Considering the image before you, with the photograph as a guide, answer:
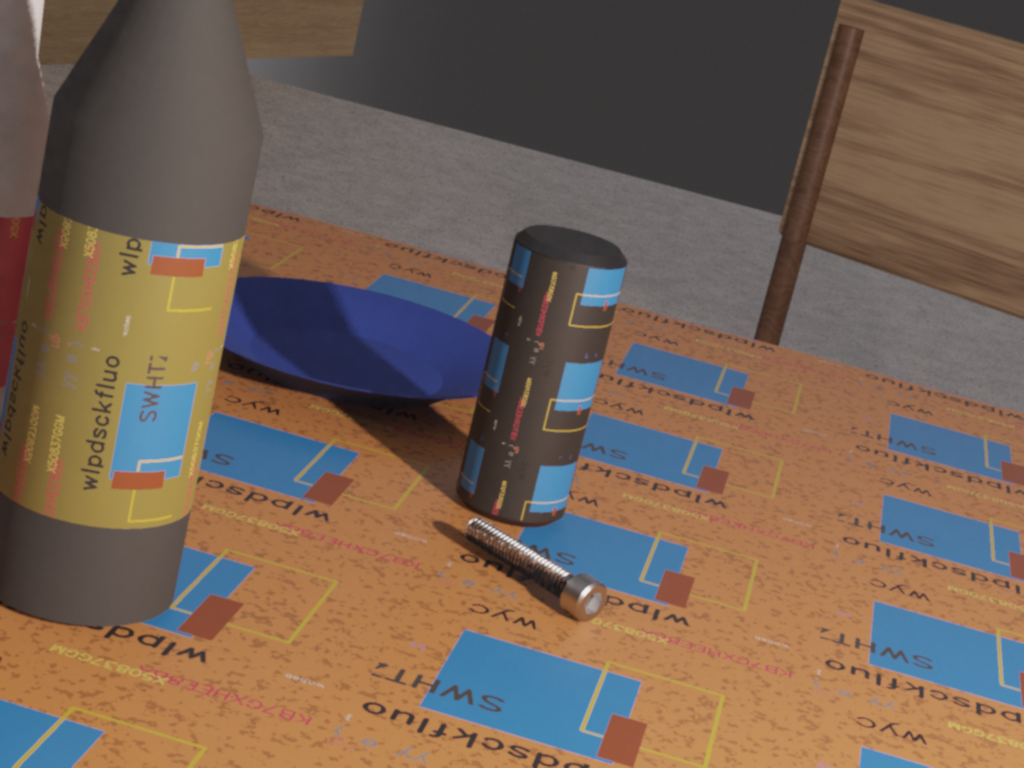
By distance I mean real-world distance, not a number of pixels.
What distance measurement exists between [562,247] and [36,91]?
24.2cm

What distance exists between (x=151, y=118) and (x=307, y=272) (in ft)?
1.94

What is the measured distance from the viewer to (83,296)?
2.456ft

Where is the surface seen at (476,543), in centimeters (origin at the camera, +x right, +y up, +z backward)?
(-1.6, -7.1, -94.1)

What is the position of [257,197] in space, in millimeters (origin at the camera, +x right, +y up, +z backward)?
(-524, 384, -4369)

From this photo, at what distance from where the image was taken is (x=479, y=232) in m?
4.52

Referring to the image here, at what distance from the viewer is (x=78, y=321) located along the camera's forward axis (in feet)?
2.46

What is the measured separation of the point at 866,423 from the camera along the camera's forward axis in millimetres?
1284

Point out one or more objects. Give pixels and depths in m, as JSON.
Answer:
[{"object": "can", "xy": [540, 375], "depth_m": 0.962}, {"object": "plate", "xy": [354, 343], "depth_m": 1.188}]

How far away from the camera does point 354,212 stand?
4.44 m

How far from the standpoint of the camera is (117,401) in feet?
2.49

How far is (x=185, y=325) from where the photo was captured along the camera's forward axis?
2.495 feet

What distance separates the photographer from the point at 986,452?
1283 millimetres

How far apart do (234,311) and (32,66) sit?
0.33 metres

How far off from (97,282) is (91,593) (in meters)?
0.12

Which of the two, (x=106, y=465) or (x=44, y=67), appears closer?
(x=106, y=465)

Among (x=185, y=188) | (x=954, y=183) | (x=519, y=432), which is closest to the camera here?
(x=185, y=188)

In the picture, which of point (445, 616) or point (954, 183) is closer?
point (445, 616)
